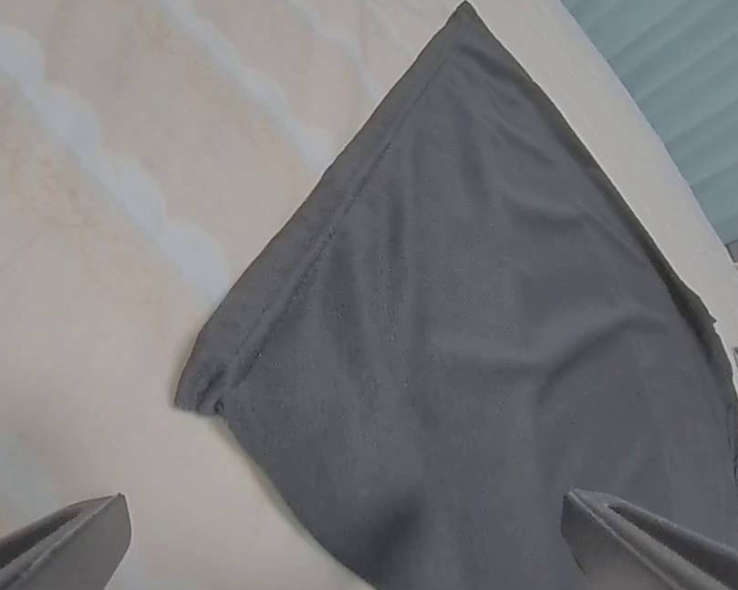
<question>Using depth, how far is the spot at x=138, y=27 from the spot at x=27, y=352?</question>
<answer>12.4 cm</answer>
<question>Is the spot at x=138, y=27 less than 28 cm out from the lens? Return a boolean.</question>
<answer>true</answer>
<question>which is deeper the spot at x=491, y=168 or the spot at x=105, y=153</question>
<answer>the spot at x=491, y=168</answer>
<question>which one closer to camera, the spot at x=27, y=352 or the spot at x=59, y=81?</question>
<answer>the spot at x=27, y=352</answer>
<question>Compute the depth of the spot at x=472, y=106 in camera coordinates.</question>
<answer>29.2 cm</answer>
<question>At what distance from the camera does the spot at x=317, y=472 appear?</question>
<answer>12.8 cm</answer>
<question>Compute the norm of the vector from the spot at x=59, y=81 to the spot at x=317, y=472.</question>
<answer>14.1 cm</answer>
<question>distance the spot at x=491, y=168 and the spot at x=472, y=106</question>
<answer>5.0 cm</answer>
